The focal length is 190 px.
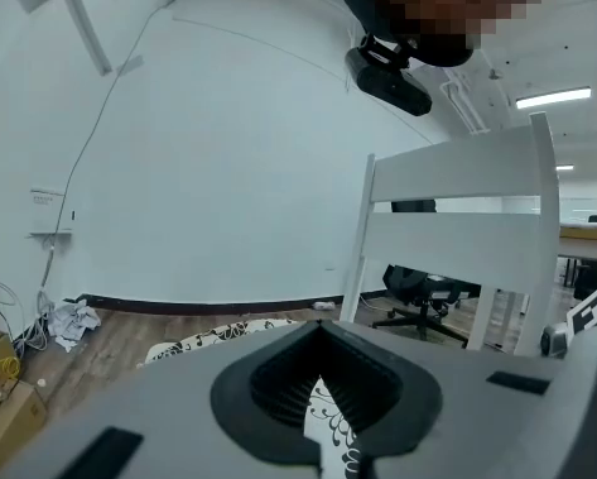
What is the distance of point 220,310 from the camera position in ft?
3.879

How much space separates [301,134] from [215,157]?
2.033 ft

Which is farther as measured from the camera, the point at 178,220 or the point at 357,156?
the point at 357,156

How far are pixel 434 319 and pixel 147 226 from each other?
1.857 metres

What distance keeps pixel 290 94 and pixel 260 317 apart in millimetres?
1595

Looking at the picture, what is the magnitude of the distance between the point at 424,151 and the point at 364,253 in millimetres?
237

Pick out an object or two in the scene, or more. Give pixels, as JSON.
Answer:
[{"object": "cushion", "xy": [330, 434]}]

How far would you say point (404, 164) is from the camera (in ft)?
1.050

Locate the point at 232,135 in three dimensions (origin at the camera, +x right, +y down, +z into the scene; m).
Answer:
(-0.420, -0.645, 1.084)

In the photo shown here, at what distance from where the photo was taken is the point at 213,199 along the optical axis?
1.096 meters

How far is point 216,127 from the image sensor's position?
1.032 m

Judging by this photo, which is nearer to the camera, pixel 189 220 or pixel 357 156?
pixel 189 220

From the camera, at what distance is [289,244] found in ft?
4.424

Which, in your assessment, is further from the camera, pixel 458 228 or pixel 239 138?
pixel 239 138

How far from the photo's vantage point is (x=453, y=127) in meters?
2.325

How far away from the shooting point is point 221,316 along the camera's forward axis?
1.167 m

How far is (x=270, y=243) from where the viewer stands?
1288mm

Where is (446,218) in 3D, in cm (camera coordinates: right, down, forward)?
(22.6, -3.2, 24.4)
